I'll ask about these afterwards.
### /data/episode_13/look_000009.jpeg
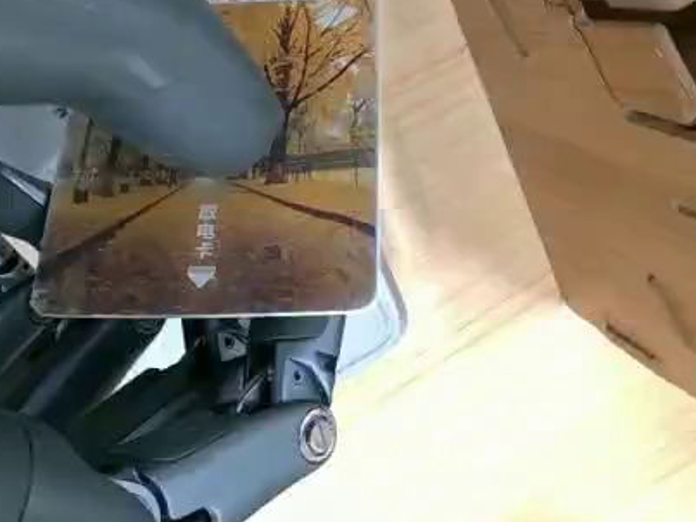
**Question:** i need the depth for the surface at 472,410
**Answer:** about 30.4 centimetres

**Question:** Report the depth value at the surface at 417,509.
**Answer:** about 31.2 centimetres

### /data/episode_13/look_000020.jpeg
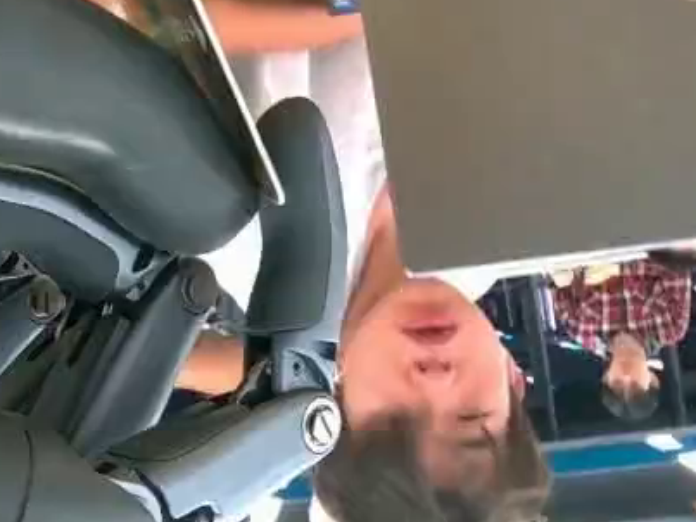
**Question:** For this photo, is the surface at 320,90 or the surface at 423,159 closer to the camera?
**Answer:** the surface at 423,159

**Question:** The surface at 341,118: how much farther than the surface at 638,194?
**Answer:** about 34.5 centimetres

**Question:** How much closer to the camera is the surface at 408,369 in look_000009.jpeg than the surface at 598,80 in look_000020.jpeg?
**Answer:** 7.6 centimetres

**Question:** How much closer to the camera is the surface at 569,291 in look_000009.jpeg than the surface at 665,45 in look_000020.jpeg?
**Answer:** 7.5 centimetres

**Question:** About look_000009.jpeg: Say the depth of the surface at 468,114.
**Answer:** about 25.5 centimetres

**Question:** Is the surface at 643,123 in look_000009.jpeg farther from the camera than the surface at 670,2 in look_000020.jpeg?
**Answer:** no

